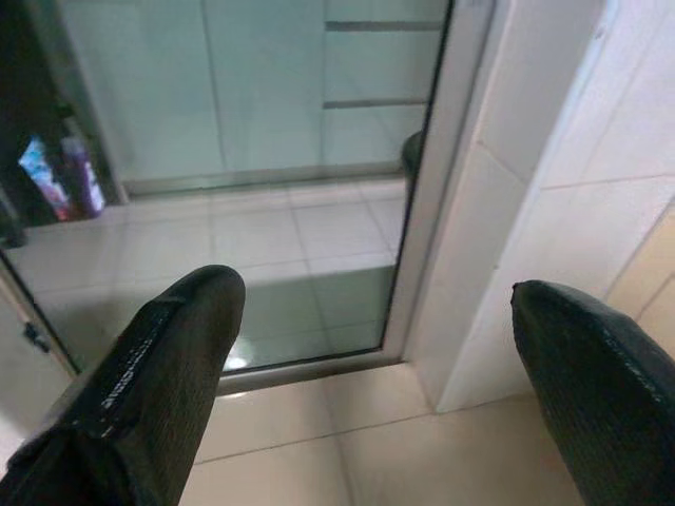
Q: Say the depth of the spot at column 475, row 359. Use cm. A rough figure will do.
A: 80
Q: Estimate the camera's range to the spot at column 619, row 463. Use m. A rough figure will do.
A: 0.07
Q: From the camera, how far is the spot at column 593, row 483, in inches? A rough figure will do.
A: 3
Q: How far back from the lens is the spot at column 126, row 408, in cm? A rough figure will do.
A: 6
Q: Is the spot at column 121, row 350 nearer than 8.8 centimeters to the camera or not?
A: yes
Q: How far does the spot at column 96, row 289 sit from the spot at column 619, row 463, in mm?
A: 961
